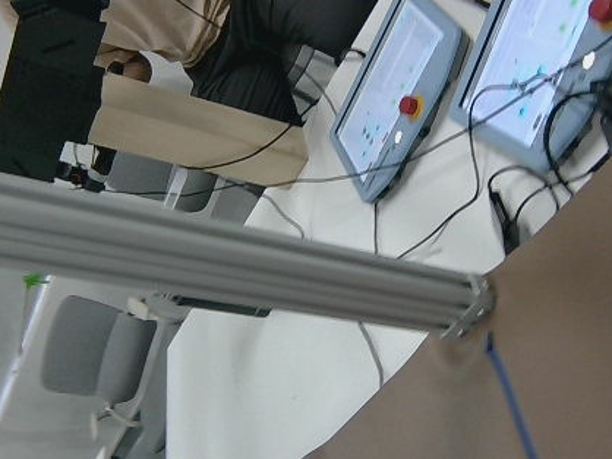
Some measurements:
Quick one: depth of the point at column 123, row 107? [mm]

1179 mm or so.

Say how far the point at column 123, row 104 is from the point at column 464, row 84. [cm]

My estimate is 61.6 cm.

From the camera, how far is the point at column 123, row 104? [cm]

Approximately 118.0 cm.

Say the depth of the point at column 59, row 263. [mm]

Looks like 483 mm.

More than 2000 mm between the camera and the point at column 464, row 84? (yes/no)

No.

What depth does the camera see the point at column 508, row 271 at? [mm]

The point at column 508, row 271 sits about 610 mm away.

